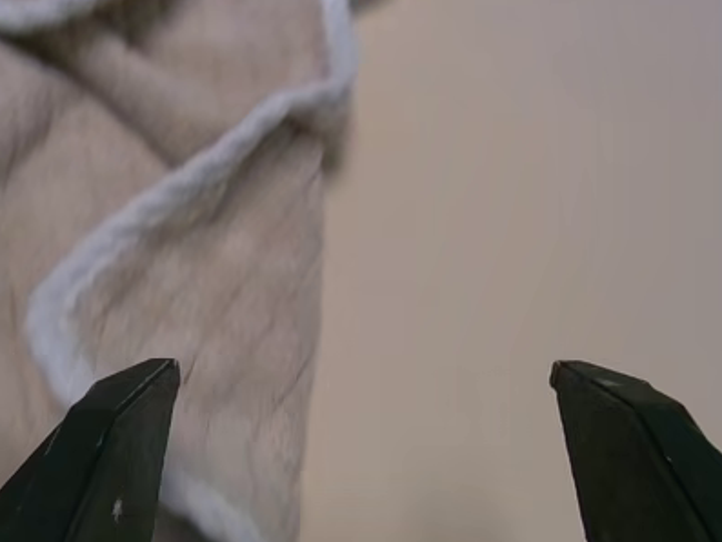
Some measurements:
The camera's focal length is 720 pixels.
depth to point (650,224) (cm) = 28.9
more remote of point (190,368) and point (684,384) = point (684,384)
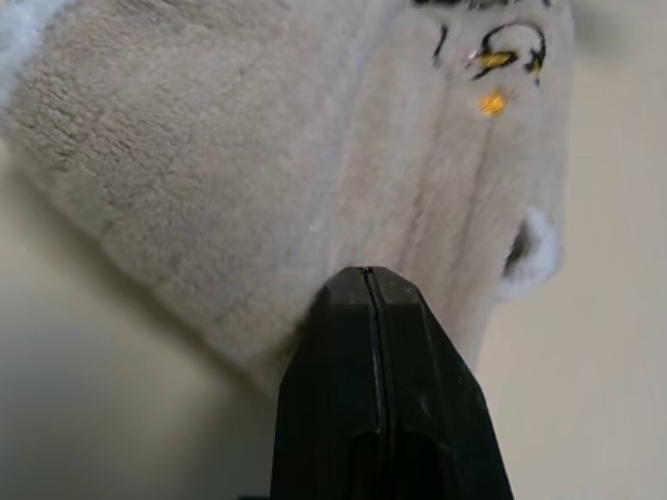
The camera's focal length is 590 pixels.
depth to point (391,259) (cm) = 11.8
more remote of point (277,335) and point (580,235) = point (580,235)
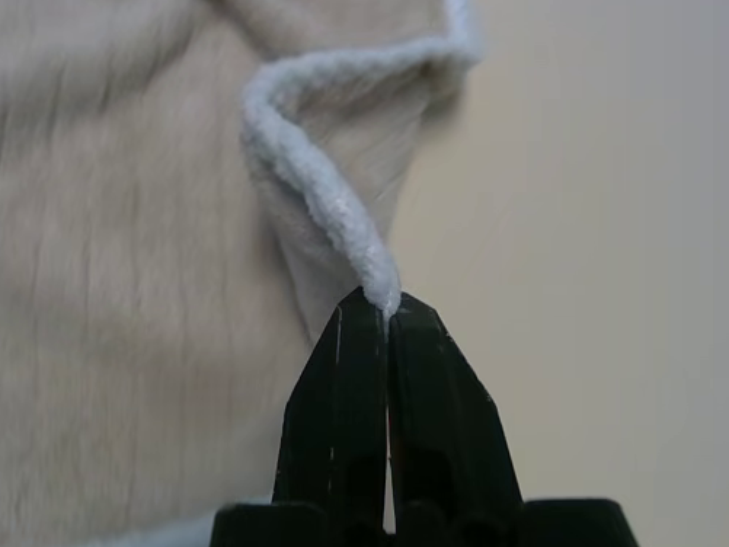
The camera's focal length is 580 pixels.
depth to point (453,200) (cm) = 19.7
more remote of point (127,463) and point (494,495) = point (127,463)
